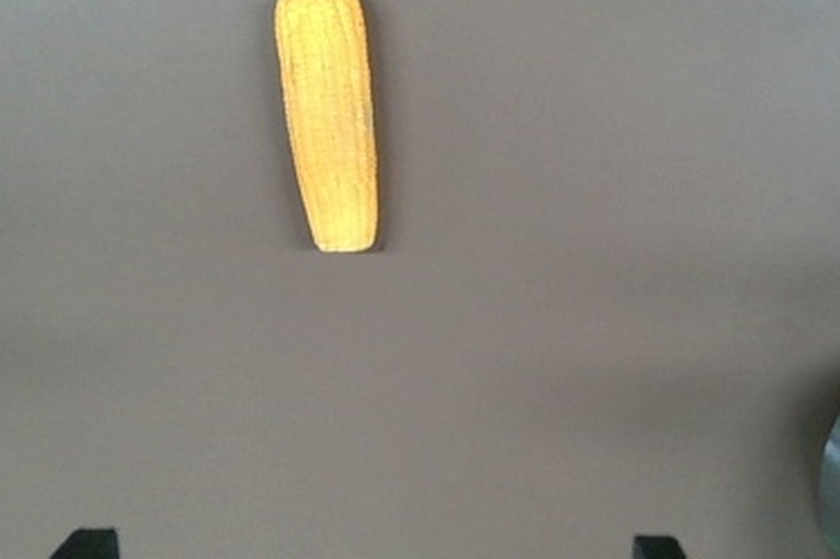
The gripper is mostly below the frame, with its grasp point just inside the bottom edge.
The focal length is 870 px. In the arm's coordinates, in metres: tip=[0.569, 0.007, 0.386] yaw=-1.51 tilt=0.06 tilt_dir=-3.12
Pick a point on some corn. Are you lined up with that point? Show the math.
Corn: at (317, 16)
Where the gripper would land: (419, 226)
Error right in the image ≈ -0.052 m
Error up in the image ≈ 0.125 m
Image right, in the arm's axes = (cos(yaw), sin(yaw)) = (cos(-1.51), sin(-1.51)) = (0.061, -0.998)
Image up, in the arm's axes = (-sin(yaw), cos(yaw)) = (0.998, 0.061)
Move = error right × image right + error up × image up = -0.052 × (0.061, -0.998) + 0.125 × (0.998, 0.061) = (0.122, 0.060) m
Target = tip + move = (0.569, 0.007) + (0.122, 0.060) = (0.691, 0.067) m
Distance to move = √(0.122² + 0.060²) = 0.136 m
Lined up (within 0.02 m)? 0.136 ≥ 0.02, so no
